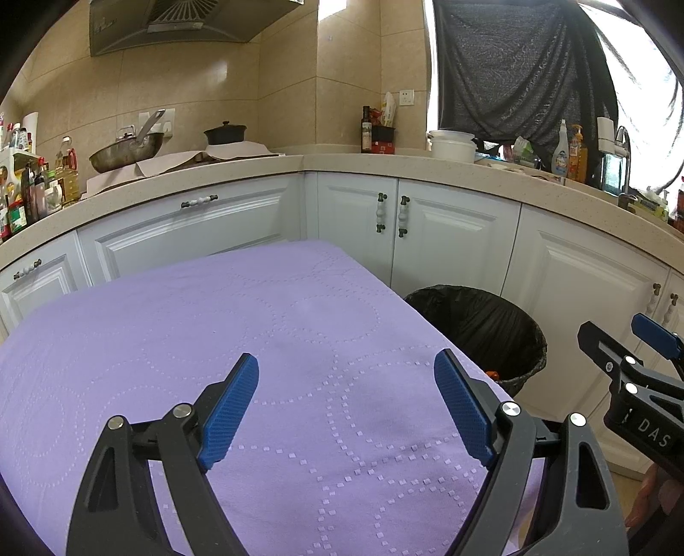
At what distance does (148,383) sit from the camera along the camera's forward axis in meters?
0.180

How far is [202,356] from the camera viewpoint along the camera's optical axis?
0.221 m

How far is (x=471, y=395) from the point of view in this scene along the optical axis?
8.0 cm

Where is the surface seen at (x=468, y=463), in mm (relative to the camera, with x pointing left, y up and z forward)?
(-82, -118, 132)

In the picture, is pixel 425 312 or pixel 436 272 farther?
pixel 436 272

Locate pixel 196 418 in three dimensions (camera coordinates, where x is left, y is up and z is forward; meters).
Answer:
(0.048, -0.042, 0.067)

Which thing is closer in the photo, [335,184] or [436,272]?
[436,272]

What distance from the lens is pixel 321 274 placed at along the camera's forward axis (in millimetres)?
378

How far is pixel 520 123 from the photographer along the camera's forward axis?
76.9 cm

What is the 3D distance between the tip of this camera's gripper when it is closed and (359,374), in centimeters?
9.0

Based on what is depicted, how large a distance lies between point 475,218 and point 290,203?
0.632 meters

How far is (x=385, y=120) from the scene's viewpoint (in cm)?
105.5

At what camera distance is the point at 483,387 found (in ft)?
0.271

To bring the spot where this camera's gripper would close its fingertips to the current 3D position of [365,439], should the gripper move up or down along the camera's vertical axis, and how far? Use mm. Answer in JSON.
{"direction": "down", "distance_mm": 69}

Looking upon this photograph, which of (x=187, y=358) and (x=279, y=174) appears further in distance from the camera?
(x=279, y=174)

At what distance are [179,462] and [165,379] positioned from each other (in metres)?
0.190

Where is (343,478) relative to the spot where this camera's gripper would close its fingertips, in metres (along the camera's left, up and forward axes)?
(0.001, -0.083, 0.001)

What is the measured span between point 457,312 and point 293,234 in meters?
0.677

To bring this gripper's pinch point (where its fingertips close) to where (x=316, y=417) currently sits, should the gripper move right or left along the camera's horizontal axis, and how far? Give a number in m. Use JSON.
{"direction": "left", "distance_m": 0.021}

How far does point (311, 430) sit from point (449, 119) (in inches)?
52.29

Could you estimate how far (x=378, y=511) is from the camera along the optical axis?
11.0 cm

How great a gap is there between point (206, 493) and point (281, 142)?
1.306 m

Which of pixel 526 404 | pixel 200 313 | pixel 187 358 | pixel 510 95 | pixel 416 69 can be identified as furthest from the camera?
pixel 416 69

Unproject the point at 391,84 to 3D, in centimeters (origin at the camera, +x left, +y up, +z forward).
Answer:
(-23.3, 102.9, 102.1)

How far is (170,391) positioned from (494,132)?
127.8cm

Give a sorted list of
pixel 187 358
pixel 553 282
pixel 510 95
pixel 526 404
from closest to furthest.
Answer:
pixel 187 358, pixel 553 282, pixel 526 404, pixel 510 95

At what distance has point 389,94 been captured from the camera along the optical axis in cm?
101.4
